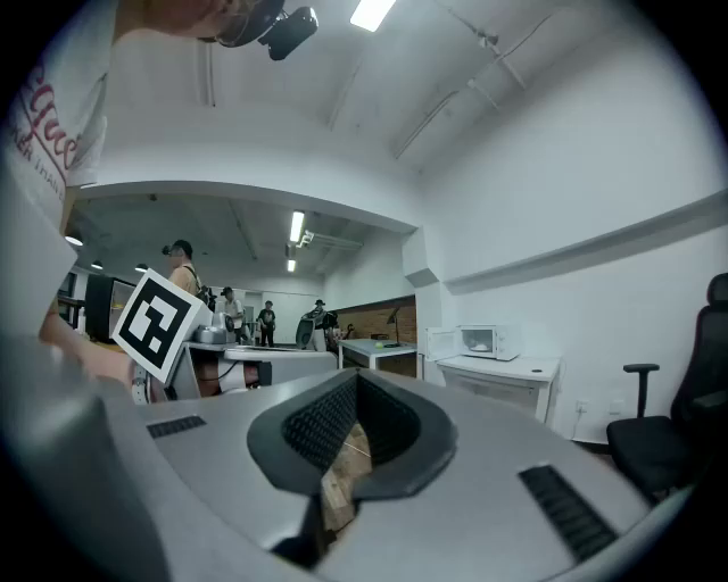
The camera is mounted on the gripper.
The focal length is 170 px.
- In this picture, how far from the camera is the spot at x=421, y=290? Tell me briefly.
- From the viewpoint of this photo, the spot at x=421, y=290 is 2.06 meters away.
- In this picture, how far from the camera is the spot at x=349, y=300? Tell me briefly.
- From the viewpoint of this photo, the spot at x=349, y=300 is 4.49 meters away.
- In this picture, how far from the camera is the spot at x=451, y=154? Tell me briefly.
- From the viewpoint of this photo, the spot at x=451, y=154 is 1.68 meters away.
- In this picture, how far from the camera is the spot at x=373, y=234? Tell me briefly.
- From the viewpoint of this photo, the spot at x=373, y=234 is 3.59 meters away.
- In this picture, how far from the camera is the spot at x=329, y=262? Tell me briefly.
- From the viewpoint of this photo, the spot at x=329, y=262 is 5.91 meters away.
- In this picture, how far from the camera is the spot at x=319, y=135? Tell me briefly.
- From the viewpoint of this photo, the spot at x=319, y=135 is 1.60 meters away.
